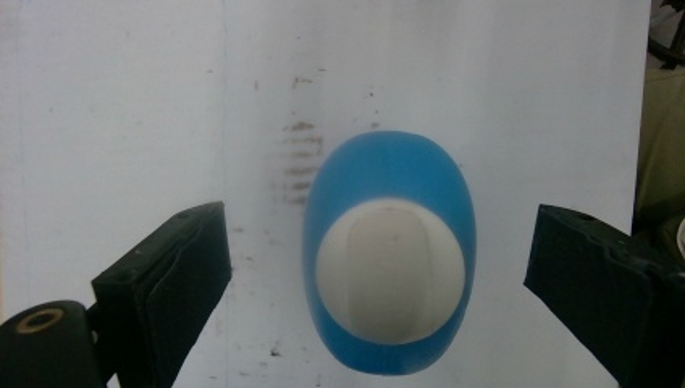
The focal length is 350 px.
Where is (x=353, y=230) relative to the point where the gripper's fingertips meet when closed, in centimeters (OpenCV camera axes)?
(-0.8, 0.0, -4.2)

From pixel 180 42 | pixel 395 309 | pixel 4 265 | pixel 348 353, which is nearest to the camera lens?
pixel 395 309

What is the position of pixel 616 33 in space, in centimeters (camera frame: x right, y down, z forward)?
(18.9, -11.2, 24.1)

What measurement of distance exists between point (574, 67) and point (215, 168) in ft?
0.899

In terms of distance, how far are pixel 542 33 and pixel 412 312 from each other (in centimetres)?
25.5

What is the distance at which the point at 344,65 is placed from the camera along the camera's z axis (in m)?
0.261

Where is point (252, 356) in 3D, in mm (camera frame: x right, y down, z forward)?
(-73, 131, 282)

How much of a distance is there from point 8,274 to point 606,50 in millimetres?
507

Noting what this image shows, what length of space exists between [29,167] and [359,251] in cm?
35.0

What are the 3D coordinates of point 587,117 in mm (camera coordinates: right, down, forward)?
(173, -55, 246)

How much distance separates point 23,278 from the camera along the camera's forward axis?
0.990ft

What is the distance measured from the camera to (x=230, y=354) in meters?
0.284

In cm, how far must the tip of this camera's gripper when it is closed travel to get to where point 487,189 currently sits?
17.2

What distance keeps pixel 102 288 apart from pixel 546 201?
270mm

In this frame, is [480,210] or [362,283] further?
[480,210]

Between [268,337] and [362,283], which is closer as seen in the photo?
[362,283]

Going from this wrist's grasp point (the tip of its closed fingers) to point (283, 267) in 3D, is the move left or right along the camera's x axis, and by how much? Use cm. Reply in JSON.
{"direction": "left", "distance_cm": 5.6}

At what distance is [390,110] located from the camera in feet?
0.851

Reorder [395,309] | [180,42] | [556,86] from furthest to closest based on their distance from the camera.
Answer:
[180,42] → [556,86] → [395,309]

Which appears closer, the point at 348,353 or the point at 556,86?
the point at 348,353

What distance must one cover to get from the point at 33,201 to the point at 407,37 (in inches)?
13.21

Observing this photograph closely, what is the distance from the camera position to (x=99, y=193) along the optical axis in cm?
28.9

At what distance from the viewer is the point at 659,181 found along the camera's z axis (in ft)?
1.204

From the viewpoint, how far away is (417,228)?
69 mm

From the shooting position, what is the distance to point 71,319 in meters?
0.059

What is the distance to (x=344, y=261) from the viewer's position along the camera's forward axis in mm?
73

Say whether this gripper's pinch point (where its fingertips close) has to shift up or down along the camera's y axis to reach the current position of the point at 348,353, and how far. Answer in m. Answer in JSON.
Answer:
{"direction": "down", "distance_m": 0.039}
